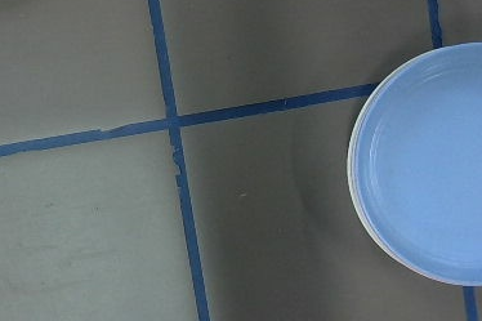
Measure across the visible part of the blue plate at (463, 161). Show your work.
Physical span ≈ 20.4 cm
Edges: (462, 45), (462, 284)
Apparent span = 284 - 45 = 239 px
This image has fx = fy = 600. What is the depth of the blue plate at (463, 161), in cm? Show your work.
Distance = focal length × physical span / apparent span = 600 × 20.4 / 239 = 51.2 cm
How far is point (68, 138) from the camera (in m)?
0.533
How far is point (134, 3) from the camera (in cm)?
52.5
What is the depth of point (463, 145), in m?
0.528
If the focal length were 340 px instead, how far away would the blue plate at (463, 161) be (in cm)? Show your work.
Distance = focal length × physical span / apparent span = 340 × 20.4 / 239 = 29.0 cm
